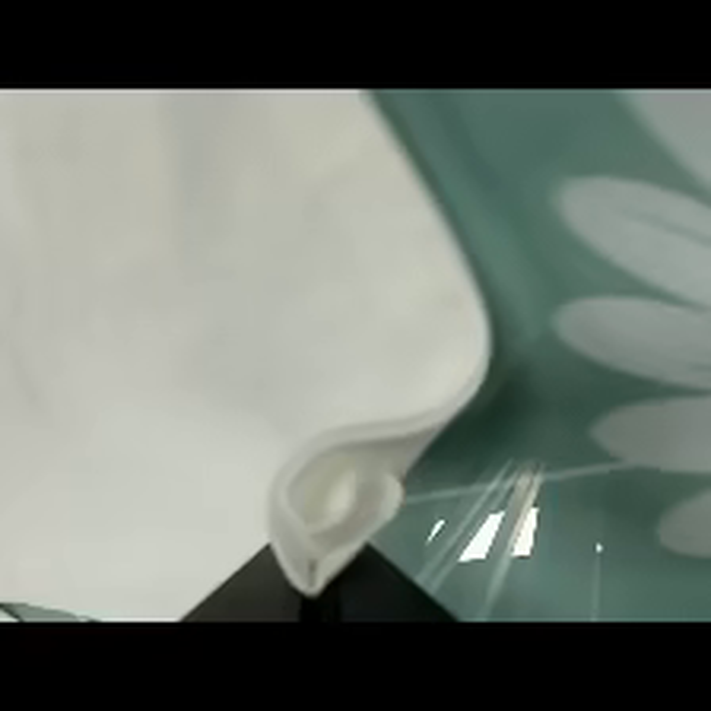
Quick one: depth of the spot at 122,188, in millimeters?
That's 197 millimeters.

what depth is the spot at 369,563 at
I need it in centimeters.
Close to 15.8 centimeters.

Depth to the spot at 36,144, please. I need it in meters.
I'd estimate 0.208 meters.

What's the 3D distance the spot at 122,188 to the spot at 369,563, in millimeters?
Estimated: 119 millimeters.

